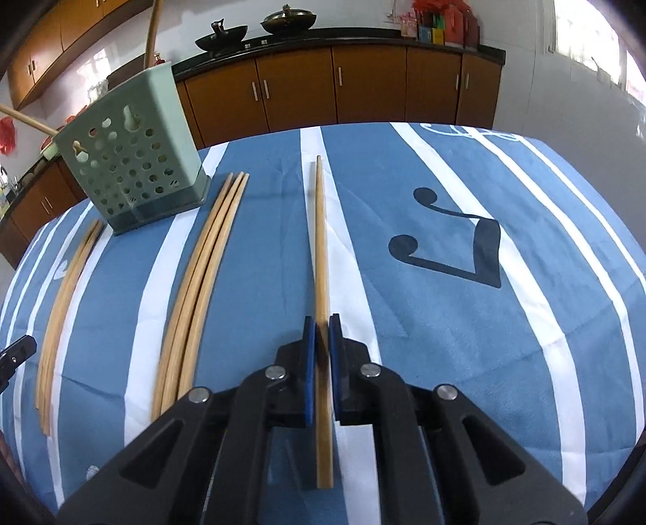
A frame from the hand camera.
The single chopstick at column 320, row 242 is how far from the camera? 16.8cm
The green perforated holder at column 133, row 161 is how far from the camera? 16.0cm
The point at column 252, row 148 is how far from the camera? 28.5cm
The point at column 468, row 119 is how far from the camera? 124.3cm
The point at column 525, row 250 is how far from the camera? 15.1cm
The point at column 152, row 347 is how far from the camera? 12.7cm
